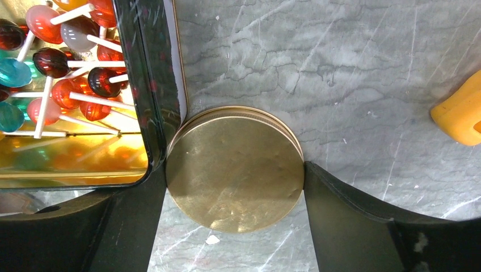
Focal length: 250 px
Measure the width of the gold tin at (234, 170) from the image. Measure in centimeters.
around 7.8 cm
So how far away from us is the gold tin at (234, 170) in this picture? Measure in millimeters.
around 140 mm
